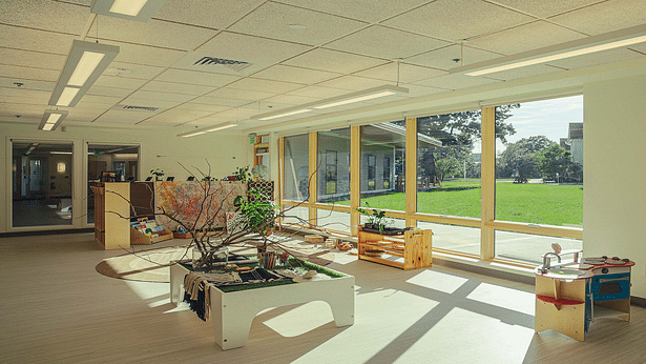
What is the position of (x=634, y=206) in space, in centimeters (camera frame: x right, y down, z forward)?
(360, 29, 543)

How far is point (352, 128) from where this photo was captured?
10.1 metres

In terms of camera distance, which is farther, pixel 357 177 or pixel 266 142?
pixel 266 142

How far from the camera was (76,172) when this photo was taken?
39.0 ft

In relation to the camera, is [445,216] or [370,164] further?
[370,164]

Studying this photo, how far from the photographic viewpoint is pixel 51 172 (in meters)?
11.8

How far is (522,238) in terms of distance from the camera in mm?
6973

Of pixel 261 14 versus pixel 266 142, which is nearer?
pixel 261 14

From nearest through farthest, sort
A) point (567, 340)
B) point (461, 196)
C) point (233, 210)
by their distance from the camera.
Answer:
1. point (567, 340)
2. point (461, 196)
3. point (233, 210)

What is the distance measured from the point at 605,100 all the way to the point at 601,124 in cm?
29

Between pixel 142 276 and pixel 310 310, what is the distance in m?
3.01

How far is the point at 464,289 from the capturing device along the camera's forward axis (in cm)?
618

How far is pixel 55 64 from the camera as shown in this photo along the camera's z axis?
17.5ft

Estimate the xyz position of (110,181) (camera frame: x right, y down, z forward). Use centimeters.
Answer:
(-442, -1, 980)

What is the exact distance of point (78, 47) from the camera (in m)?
3.49

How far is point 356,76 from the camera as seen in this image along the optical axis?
5.98 metres

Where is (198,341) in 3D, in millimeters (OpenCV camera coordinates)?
(-1137, 1448, 4277)

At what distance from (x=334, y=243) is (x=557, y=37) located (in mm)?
6301

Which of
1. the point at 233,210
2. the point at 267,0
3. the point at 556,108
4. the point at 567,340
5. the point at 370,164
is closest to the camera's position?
the point at 267,0

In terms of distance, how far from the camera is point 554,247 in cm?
486

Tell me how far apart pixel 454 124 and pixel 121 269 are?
5.87m

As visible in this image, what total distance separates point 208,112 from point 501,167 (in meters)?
5.52

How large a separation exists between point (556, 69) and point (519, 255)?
9.38ft
